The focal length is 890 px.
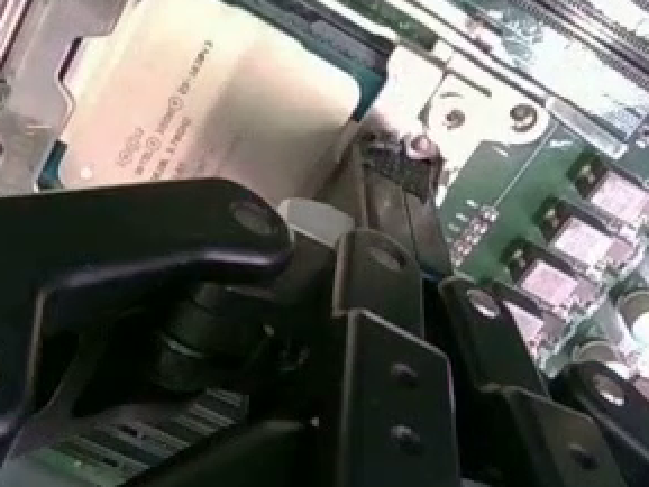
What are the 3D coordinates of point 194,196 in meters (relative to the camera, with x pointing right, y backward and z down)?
(-0.017, -0.114, -0.006)

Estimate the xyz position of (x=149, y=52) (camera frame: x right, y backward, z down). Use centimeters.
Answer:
(-2.8, -14.2, -3.0)

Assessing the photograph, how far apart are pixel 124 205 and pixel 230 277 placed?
1.5 cm

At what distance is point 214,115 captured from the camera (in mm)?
146

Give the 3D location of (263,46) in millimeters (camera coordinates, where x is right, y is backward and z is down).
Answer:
(-10, -140, -31)

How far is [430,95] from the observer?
5.80 inches

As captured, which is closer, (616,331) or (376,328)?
(376,328)

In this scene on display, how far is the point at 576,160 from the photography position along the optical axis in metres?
0.16

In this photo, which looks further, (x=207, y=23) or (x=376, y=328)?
(x=207, y=23)

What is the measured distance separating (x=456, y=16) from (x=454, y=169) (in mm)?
28

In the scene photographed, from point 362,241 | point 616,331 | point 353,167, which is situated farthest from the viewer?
point 616,331

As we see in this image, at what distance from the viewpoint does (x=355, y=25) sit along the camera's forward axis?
0.477 ft

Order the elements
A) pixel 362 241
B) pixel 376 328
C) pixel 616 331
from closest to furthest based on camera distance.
pixel 376 328
pixel 362 241
pixel 616 331

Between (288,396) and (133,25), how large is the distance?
68 mm

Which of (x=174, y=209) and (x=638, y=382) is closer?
(x=174, y=209)

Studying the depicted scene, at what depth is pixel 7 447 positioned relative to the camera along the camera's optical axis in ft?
0.24

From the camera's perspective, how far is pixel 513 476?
3.75 inches

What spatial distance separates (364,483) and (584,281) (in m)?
0.11

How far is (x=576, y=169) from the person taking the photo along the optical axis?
162 mm

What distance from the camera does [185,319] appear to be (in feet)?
0.36

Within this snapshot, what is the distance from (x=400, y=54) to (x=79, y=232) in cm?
6.7

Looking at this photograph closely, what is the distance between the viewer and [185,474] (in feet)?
0.26

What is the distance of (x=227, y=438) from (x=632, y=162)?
0.10 metres
